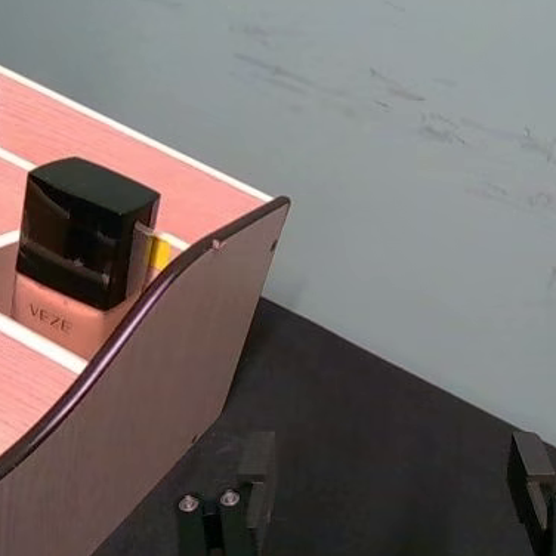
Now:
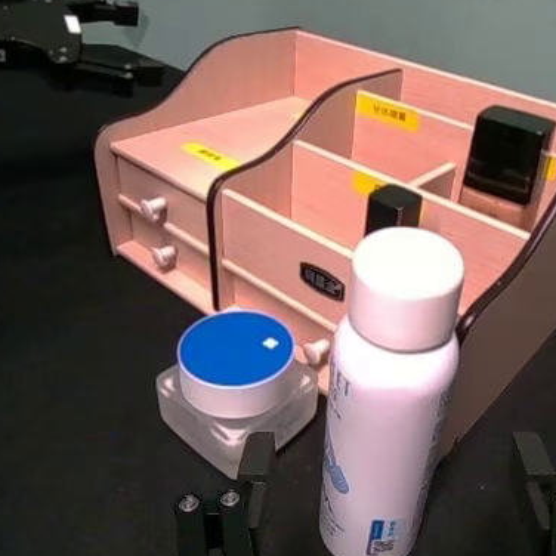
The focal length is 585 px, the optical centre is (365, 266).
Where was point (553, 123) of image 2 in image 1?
[155, 195]
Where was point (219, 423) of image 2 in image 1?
out of view
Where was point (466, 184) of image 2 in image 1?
[21, 271]
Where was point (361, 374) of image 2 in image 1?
out of view
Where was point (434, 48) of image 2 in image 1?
[96, 57]
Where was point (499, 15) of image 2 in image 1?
[174, 33]
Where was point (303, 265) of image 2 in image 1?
out of view
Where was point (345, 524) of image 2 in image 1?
out of view
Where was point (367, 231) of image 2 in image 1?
out of view
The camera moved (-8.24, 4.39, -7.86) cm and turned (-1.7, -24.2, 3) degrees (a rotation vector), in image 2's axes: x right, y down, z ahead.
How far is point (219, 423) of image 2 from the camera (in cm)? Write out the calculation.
Same point in image 1: out of view, so can't triangulate
Depth by eye ≈ 26.0 cm
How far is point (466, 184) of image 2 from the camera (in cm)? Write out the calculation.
Same point in image 1: (21, 271)
Lens distortion: small
Without the rotation = (21, 271) rotated by (1.7, 24.2, -3) degrees = (301, 264)
Shift in x = 301 - 466 = -165 px
Pixels from centre = 301 - 365 = -64 px
Depth = (focal length × move right - pixels from centre × move ahead) / shift = (585 × (-8.24) - (-64) × (-7.86)) / (-165) = (-4820.4 - 503.04) / (-165) = -5323.44 / (-165) = 32.3 cm
